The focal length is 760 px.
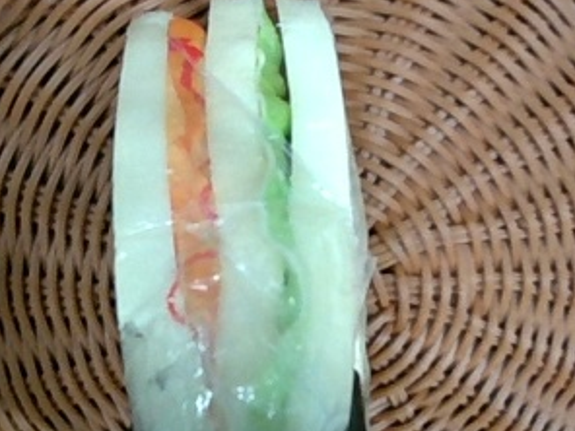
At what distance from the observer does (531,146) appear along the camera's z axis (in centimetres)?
20.8

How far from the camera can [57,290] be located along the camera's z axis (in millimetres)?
218

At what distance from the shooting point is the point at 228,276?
0.134m

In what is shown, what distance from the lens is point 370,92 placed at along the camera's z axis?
20.9cm

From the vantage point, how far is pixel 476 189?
20.9 cm

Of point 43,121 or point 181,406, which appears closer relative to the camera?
point 181,406

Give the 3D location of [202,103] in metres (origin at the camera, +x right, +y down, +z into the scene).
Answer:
(-0.016, -0.022, 0.147)

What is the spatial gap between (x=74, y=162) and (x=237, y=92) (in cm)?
8.2

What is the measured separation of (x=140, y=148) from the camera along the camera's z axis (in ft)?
0.467

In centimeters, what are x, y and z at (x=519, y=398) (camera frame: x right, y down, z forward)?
(6.7, 5.3, 21.9)

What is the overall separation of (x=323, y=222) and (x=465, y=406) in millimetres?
108

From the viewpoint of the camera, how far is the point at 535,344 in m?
0.216

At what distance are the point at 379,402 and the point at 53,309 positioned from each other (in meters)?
0.097

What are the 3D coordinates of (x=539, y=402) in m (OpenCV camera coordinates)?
(0.073, 0.054, 0.219)

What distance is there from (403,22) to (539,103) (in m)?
0.044

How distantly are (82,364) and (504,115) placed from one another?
0.454ft

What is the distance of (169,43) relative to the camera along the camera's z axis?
15.4 centimetres

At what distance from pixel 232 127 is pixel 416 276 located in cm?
9.3

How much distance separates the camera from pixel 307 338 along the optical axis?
134mm

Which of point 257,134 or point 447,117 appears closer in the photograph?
point 257,134
